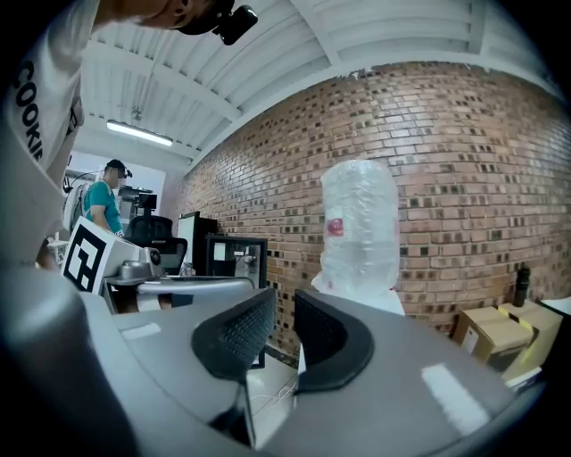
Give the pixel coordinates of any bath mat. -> I can't see the bath mat here.
How far is the spot at pixel (240,179) from me, looking through this camera? -> Around 126.6 centimetres.
Point to a bottle. -> (359,222)
